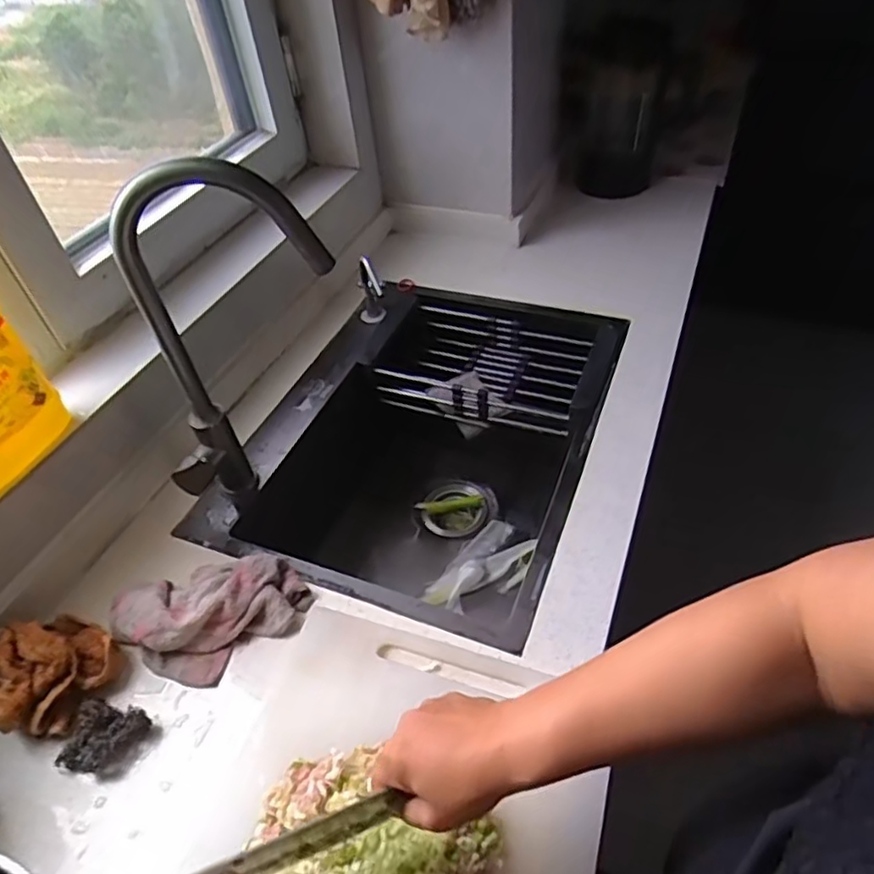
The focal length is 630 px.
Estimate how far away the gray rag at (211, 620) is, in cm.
65.3
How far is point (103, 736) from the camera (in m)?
0.569
